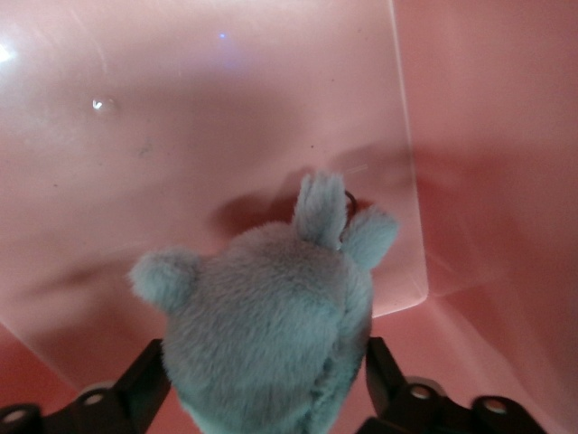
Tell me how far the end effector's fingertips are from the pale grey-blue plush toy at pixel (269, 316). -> 57 millimetres
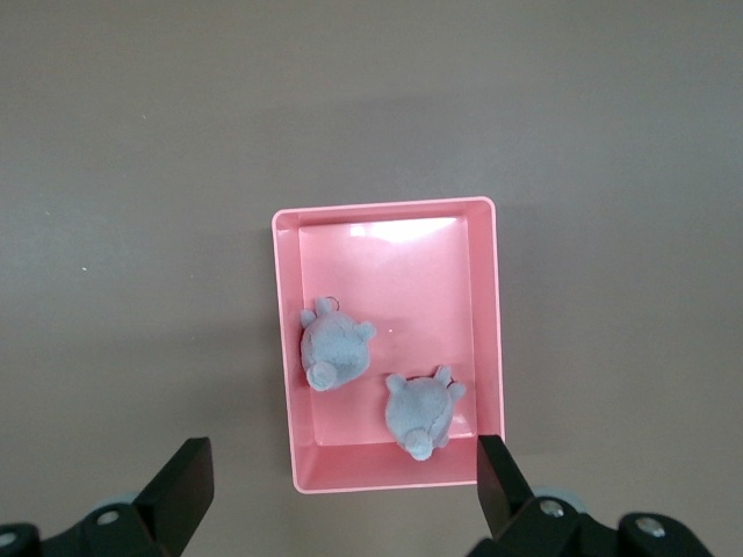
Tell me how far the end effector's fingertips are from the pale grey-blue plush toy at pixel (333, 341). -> 362 millimetres
